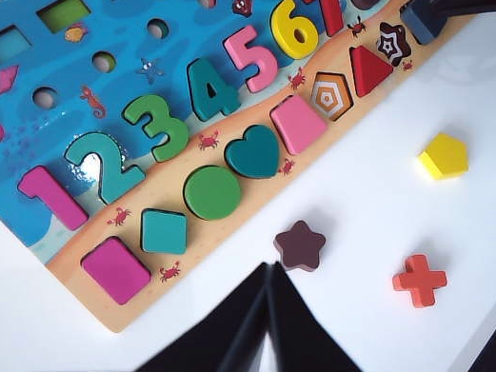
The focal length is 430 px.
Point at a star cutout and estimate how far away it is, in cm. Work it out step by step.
Pixel: (299, 245)
Edge pixels: (289, 230), (315, 268)
Size in the image = sqrt((315 - 289)^2 + (268 - 230)^2) = 46 px
Actual size ≈ 3.0 cm
Distance from the camera = focal length * actual size / size in the image = 430 * 3.0 / 46 = 28.0 cm
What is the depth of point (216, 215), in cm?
26.4
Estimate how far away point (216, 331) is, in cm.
8.2
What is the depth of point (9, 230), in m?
0.23
